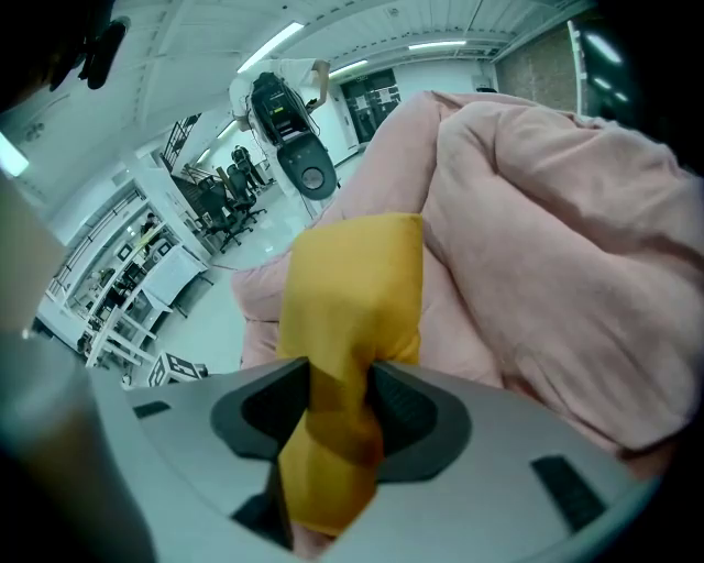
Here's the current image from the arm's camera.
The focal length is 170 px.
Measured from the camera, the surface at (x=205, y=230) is 216 cm away.
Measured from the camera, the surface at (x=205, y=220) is 209 cm away.
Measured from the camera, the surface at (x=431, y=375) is 6 cm away.
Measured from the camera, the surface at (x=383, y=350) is 9 cm away.
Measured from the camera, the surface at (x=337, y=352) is 9 cm away.
